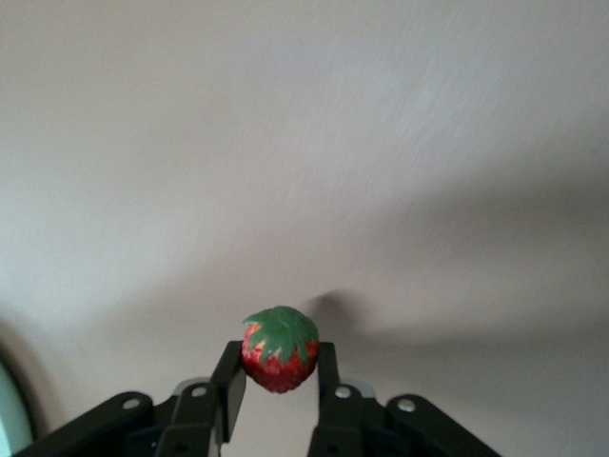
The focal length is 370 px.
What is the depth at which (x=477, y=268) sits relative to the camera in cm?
14.4

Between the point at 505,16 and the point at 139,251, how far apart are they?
0.717 ft

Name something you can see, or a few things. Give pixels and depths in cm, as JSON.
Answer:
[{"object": "strawberry", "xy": [280, 349], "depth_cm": 13.6}]

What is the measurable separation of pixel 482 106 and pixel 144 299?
0.708 feet

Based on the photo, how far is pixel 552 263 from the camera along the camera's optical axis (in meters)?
0.13

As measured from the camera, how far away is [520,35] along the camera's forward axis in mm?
125

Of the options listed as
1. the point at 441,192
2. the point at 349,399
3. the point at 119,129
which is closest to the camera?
the point at 349,399

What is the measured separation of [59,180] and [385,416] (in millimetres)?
255

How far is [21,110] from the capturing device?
0.831ft

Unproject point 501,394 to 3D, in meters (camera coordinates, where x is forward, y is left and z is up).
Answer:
(0.148, -0.079, -0.067)

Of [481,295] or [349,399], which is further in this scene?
[481,295]

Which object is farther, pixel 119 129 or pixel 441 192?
pixel 119 129

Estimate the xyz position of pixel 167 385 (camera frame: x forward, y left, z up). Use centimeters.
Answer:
(24.1, 9.2, -10.2)

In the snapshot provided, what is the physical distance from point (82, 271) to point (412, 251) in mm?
229

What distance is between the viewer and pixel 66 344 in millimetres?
287

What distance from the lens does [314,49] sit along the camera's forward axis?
0.16m

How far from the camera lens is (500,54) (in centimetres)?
12.7

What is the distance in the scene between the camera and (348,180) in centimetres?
16.1
